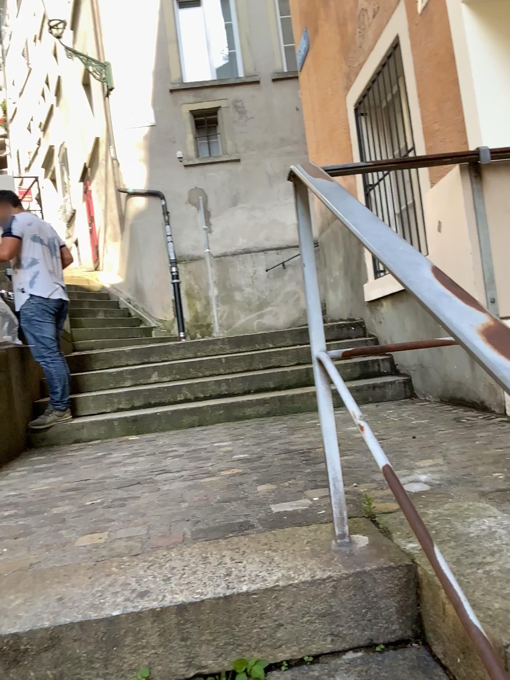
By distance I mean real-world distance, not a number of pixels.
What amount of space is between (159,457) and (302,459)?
84 centimetres

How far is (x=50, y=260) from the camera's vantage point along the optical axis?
386 cm

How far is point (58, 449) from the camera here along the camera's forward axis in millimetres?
3455

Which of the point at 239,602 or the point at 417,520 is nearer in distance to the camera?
the point at 417,520

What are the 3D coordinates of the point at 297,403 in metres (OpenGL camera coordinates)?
(0.29, -0.46, -3.99)

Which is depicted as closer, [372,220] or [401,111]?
[372,220]

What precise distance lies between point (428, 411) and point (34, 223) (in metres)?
2.86

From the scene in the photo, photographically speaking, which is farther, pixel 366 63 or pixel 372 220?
pixel 366 63

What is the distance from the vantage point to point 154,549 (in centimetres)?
144

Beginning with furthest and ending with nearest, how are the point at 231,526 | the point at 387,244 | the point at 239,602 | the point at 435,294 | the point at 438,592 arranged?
the point at 231,526 > the point at 239,602 > the point at 438,592 > the point at 387,244 > the point at 435,294

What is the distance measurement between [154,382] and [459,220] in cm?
330

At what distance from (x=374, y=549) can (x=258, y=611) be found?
291mm

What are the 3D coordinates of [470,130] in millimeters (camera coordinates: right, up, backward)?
(1029, 999, -2721)

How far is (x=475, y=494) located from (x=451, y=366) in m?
1.82

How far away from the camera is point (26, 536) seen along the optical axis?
67.6 inches

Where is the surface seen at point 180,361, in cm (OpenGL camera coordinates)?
(-63, -19, -472)

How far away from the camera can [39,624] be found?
113cm

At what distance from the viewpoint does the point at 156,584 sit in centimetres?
123

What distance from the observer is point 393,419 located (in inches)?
117

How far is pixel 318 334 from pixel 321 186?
39 cm

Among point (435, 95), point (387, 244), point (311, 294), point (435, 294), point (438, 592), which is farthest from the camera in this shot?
point (435, 95)

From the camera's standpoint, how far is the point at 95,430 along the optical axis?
383cm

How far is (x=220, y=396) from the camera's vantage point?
4219mm
